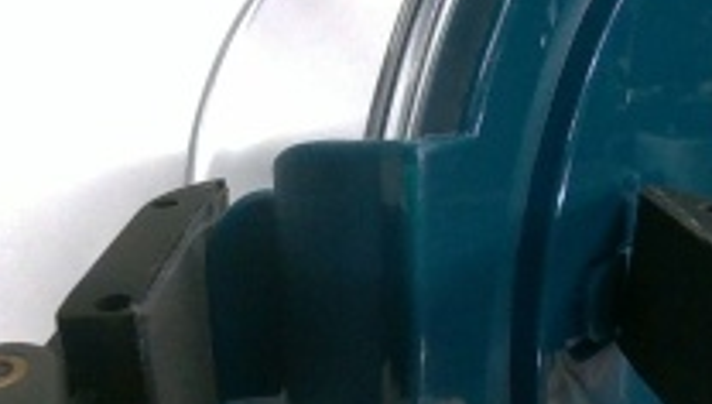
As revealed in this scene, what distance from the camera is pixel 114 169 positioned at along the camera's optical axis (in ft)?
0.554

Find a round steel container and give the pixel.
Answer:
(344, 1)

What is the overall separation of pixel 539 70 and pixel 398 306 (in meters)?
0.034

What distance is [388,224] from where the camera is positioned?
3.13 inches

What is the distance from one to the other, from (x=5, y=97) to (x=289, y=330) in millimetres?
103

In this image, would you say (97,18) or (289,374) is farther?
(97,18)

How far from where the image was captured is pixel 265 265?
0.096m

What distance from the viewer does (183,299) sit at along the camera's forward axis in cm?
8.6

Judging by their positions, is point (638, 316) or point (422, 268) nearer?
point (422, 268)

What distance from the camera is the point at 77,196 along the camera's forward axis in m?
0.161

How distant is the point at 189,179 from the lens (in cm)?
17.0

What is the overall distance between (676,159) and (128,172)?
11.5cm

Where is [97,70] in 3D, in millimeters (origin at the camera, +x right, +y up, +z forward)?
(-59, 30, 176)

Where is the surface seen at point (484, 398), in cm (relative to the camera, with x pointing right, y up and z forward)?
(1.6, -2.4, 9.0)

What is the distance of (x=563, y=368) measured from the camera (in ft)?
0.334

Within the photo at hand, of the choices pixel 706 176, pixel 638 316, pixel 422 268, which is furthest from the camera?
pixel 706 176

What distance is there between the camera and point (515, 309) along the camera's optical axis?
93 millimetres
